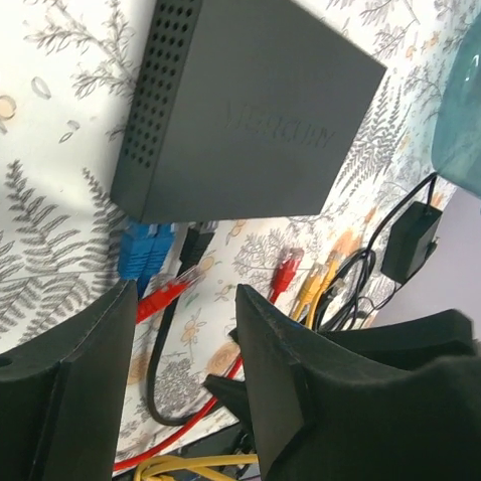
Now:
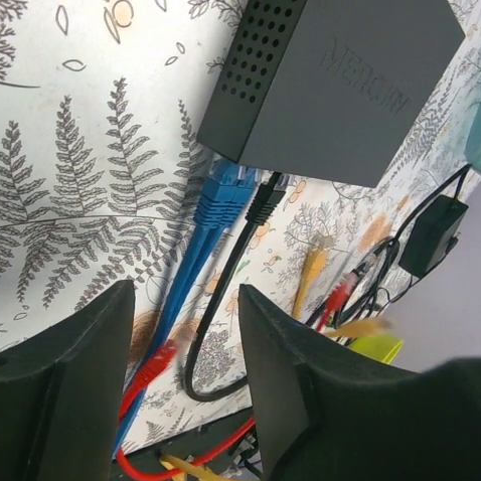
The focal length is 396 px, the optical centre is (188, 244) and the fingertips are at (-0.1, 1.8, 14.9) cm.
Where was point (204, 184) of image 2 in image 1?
[122, 238]
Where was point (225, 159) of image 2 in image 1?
[133, 218]
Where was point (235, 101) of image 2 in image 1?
[136, 165]
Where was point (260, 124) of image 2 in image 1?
[156, 187]
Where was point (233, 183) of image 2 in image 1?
[150, 236]
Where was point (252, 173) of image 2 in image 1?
[169, 225]
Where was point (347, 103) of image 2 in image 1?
[259, 149]
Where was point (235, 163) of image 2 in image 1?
[140, 223]
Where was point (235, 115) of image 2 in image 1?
[137, 178]
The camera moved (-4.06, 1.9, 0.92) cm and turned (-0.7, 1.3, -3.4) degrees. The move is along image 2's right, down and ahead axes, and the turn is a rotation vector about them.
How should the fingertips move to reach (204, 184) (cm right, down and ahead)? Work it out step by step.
In image 1: (122, 238)
Lens distortion: small
With the camera's turn undone = (122, 238) rotated by (0.7, -1.3, 3.4) degrees = (113, 229)
Disparity in x = 113 - 204 = -91 px
Pixels from centre = 113 - 188 = -75 px
Depth = (focal length · move right - pixels from centre · move ahead) / disparity = (396 · (-4.06) - (-75) · 0.92) / (-91) = (-1607.76 - (-69)) / (-91) = -1538.76 / (-91) = 16.9 cm
Right of the camera = (x - centre x) · depth / focal length = (204 - 188) · 16.9 / 396 = 0.7 cm
Down from the camera = (y - centre y) · depth / focal length = (184 - 244) · 16.9 / 396 = -2.6 cm
Offset = (right, down, depth) - fingertips = (0.7, -2.6, 16.9) - (-0.1, 1.8, 14.9) = (0.8, -4.4, 2.0) cm
Is that point where the fingertips would close? no
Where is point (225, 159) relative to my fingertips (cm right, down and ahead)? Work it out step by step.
In image 1: (133, 218)
Lens distortion: small
With the camera's turn undone = (133, 218) rotated by (0.7, -1.3, 3.4) degrees = (126, 210)
Disparity in x = 126 - 225 = -99 px
Pixels from centre = 126 - 188 = -62 px
Depth = (focal length · move right - pixels from centre · move ahead) / disparity = (396 · (-4.06) - (-62) · 0.92) / (-99) = (-1607.76 - (-57.04)) / (-99) = -1550.72 / (-99) = 15.7 cm
Right of the camera = (x - centre x) · depth / focal length = (225 - 188) · 15.7 / 396 = 1.5 cm
Down from the camera = (y - centre y) · depth / focal length = (159 - 244) · 15.7 / 396 = -3.4 cm
Offset = (right, down, depth) - fingertips = (1.5, -3.4, 15.7) - (-0.1, 1.8, 14.9) = (1.6, -5.2, 0.8) cm
Is that point where the fingertips would close? no
